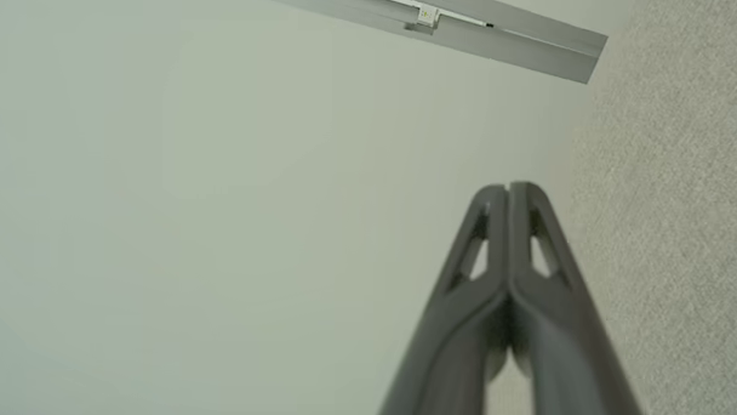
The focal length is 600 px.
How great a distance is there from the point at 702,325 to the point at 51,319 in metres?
1.173

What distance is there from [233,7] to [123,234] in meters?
0.442

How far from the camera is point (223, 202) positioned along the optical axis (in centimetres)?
96.6

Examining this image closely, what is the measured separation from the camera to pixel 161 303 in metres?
1.122

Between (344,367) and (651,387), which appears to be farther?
(344,367)

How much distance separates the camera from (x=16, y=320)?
118.7 centimetres

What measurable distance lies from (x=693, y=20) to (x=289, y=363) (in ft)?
3.423

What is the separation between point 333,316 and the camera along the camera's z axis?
1.103 metres

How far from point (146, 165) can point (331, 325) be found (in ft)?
1.361

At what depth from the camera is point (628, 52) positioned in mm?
357

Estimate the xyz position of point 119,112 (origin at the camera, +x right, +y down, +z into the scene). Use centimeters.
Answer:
(-33.4, -13.2, 88.7)

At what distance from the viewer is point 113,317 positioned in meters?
1.153

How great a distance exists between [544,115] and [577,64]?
8.9cm

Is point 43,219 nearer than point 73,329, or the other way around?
point 43,219

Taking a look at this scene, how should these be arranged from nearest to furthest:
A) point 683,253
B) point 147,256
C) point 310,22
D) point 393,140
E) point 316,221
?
point 683,253
point 310,22
point 393,140
point 316,221
point 147,256

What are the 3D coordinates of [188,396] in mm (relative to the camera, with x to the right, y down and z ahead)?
(-339, 364, 1284)

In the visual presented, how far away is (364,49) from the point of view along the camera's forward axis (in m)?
0.781

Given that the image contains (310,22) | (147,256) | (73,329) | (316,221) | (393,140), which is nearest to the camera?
(310,22)

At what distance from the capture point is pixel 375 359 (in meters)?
1.168

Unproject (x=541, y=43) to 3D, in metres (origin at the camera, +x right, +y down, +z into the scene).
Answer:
(0.222, -0.212, 0.738)

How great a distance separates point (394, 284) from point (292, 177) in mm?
263

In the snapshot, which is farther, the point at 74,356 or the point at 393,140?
the point at 74,356

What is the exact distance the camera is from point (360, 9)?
74.7 cm
